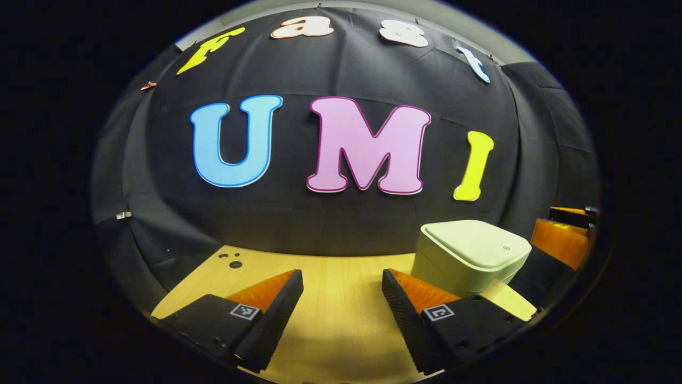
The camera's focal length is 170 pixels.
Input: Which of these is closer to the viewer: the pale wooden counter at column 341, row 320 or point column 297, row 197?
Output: the pale wooden counter at column 341, row 320
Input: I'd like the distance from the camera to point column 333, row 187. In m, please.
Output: approximately 0.499 m
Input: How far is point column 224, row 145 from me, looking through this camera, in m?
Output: approximately 0.420 m
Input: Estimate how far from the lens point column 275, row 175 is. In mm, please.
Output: approximately 479 mm
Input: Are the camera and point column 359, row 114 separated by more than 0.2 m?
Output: yes
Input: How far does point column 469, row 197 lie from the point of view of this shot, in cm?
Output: approximately 47.0 cm
